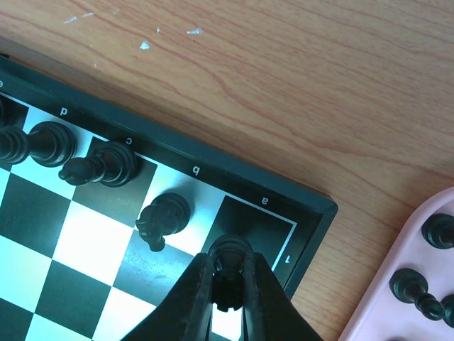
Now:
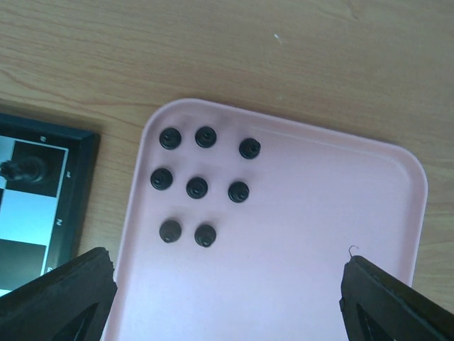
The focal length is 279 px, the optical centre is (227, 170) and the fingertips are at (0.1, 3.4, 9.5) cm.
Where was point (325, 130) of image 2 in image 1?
out of view
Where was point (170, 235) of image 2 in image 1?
out of view
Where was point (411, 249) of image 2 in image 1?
out of view
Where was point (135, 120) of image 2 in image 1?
[387, 186]
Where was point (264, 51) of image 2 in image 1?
out of view
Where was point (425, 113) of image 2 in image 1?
out of view
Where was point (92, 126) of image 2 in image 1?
[321, 182]
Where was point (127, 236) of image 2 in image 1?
out of view
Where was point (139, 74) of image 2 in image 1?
[416, 114]
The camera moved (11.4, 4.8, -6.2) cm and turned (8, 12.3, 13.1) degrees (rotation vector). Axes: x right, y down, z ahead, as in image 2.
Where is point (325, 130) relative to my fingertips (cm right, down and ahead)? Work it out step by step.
In image 1: out of view, so can't triangulate
Estimated depth ~ 20.5 cm
Right of the camera = (x - centre x) * depth / focal length = (325 - 227) * 20.5 / 279 = 7.2 cm
Down from the camera = (y - centre y) * depth / focal length = (130 - 170) * 20.5 / 279 = -2.9 cm
Offset = (right, down, depth) - fingertips = (7.2, -2.9, 20.5) - (0.1, 3.4, 9.5) = (7.1, -6.3, 11.0) cm
Between the fingers? no
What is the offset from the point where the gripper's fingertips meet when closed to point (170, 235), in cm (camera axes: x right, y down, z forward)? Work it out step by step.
In image 1: out of view, so can't triangulate
Estimated depth ~ 19.5 cm
Right of the camera = (x - centre x) * depth / focal length = (170 - 227) * 19.5 / 279 = -4.0 cm
Down from the camera = (y - centre y) * depth / focal length = (235 - 170) * 19.5 / 279 = 4.5 cm
Offset = (right, down, depth) - fingertips = (-4.0, 4.5, 19.5) - (0.1, 3.4, 9.5) = (-4.1, 1.1, 10.0) cm
Between the fingers? no
